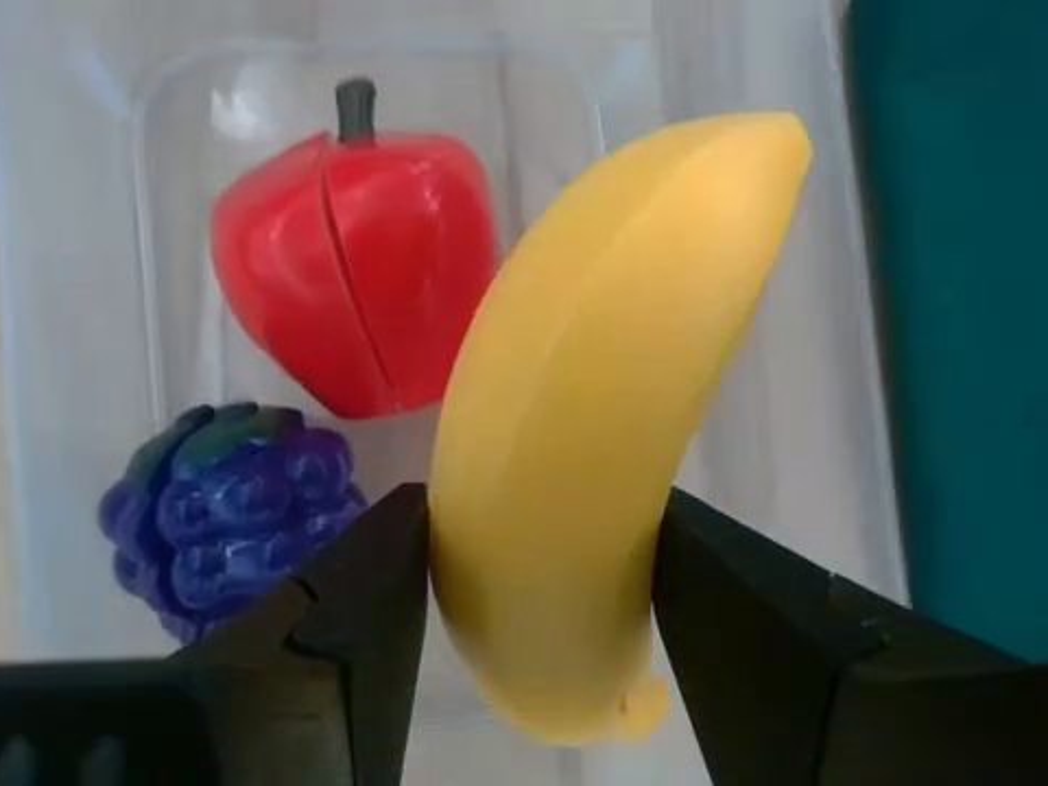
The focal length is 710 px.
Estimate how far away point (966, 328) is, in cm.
20.1
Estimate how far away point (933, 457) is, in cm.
19.8
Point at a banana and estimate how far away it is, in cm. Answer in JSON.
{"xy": [614, 313], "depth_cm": 8.4}
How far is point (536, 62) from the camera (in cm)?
19.1
